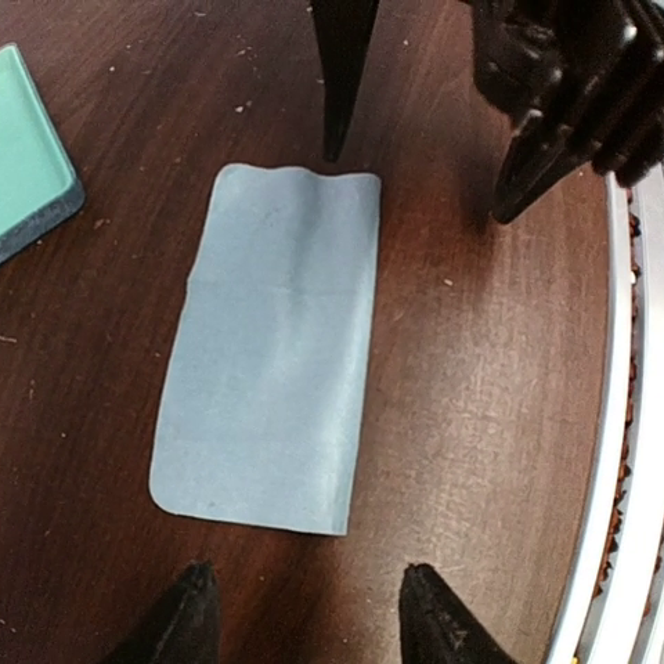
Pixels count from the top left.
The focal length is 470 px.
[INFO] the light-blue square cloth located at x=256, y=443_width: 2.7 inches
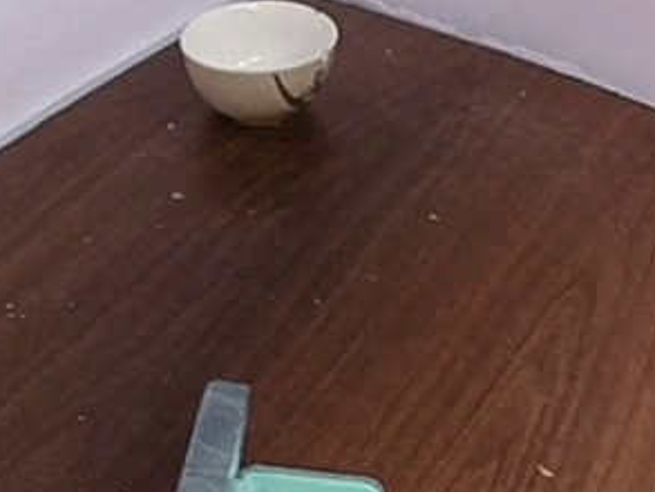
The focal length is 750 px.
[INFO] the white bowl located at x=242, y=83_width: 4.0 inches
